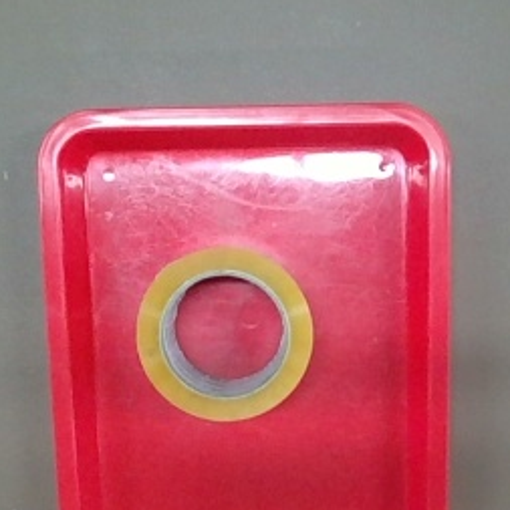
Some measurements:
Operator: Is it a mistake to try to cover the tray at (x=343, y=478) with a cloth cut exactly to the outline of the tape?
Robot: yes
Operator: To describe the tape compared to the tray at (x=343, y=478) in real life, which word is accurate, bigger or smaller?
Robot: smaller
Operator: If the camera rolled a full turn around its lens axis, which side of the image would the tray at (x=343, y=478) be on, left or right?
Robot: right
